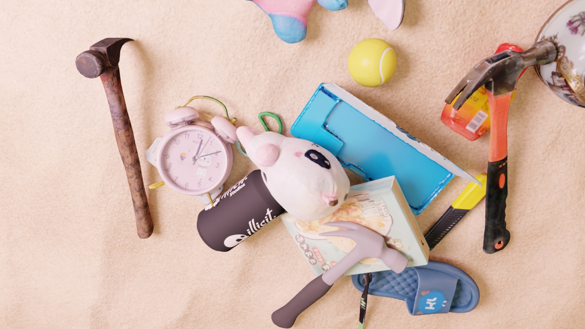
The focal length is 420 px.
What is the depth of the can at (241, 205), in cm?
66.6
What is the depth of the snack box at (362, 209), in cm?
65.5
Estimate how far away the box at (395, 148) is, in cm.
59.5
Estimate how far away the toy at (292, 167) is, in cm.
59.1
